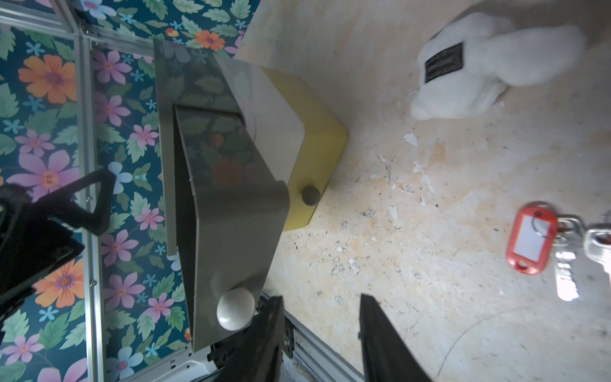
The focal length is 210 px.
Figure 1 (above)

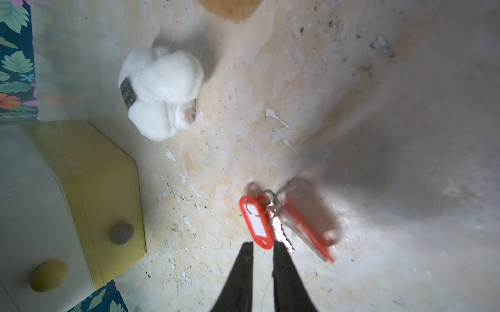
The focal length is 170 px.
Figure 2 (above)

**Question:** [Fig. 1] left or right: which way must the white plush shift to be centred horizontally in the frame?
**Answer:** Left.

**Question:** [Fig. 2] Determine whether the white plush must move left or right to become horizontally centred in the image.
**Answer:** Right.

